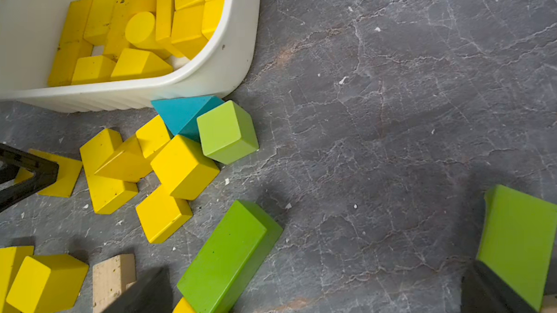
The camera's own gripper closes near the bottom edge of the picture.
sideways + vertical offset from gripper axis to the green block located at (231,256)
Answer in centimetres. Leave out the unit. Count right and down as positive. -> -5.1, 7.2
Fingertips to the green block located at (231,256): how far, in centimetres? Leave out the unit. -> 11.4
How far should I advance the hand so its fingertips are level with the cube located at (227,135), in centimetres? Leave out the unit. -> 12.4
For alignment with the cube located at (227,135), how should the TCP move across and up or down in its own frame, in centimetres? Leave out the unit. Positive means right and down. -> -6.0, 2.1
